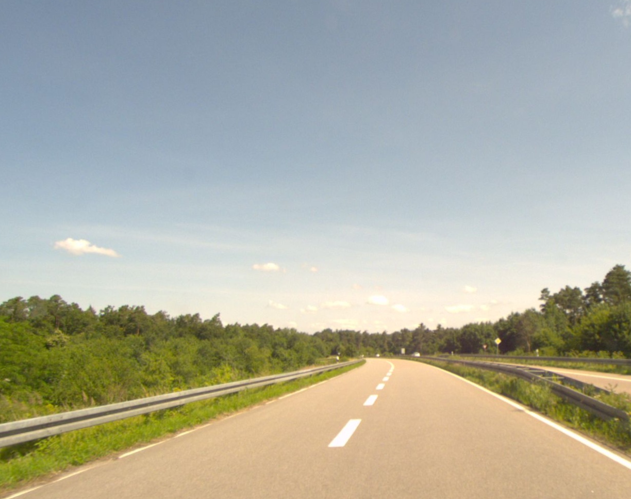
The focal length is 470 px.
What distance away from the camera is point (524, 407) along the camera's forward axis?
10978 mm

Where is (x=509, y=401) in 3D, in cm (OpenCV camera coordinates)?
(586, 444, 1281)

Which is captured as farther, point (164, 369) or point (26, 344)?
point (164, 369)

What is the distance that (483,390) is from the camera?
16.5 metres

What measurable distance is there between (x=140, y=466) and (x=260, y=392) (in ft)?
33.3

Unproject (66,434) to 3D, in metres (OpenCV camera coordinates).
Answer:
(-3.79, 2.91, 7.84)

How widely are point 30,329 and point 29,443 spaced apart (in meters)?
42.2

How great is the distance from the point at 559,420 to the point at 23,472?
8.97m

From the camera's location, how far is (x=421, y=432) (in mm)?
8756

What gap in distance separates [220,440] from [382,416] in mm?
3942

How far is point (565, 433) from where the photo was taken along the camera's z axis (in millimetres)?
7537

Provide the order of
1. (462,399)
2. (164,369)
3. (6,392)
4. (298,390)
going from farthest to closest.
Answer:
(164,369) → (6,392) → (298,390) → (462,399)

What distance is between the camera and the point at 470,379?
2151 centimetres

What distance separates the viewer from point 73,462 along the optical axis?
744cm

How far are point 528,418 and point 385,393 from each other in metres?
8.19

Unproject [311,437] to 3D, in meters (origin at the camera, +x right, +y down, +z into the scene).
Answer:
(-0.08, 3.73, 9.12)

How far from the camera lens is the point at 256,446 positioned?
8.73 m

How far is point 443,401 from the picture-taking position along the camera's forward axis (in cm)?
1364

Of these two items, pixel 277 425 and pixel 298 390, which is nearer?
pixel 277 425

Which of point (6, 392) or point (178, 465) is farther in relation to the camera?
point (6, 392)

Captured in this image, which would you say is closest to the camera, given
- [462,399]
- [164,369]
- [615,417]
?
[615,417]

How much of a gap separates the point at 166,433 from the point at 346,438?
386 centimetres

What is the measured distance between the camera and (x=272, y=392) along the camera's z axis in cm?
1775
